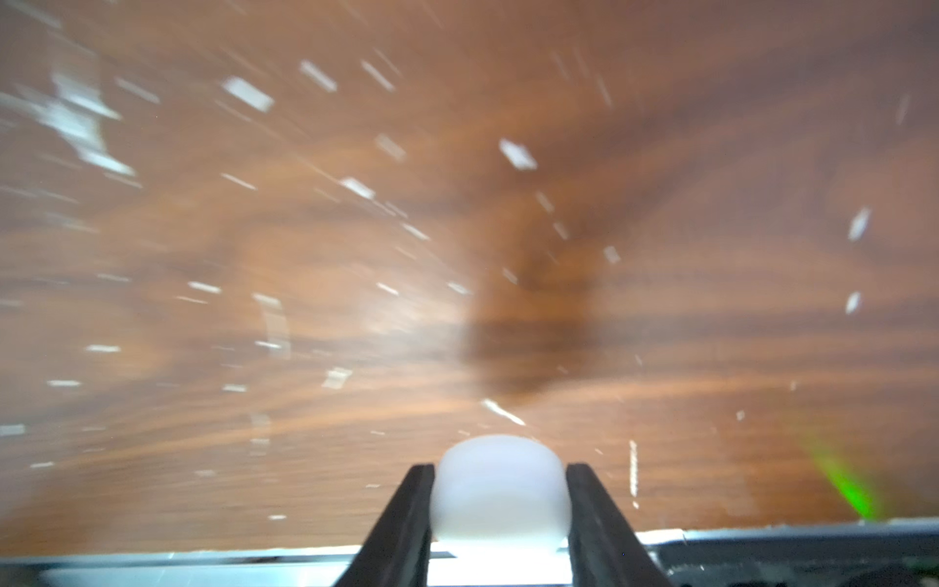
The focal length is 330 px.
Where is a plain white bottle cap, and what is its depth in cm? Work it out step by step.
Pixel: (500, 500)
Opposite edges: (431, 497), (569, 497)
Size in pixels = 569 − 431 = 138 px
Physical size ≈ 3.5 cm
Depth = focal length × physical size ÷ size in pixels = 330 × 3.5 ÷ 138 = 8.4 cm
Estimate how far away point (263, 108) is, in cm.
9.8
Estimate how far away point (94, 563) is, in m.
0.20
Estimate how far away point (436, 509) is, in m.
0.08
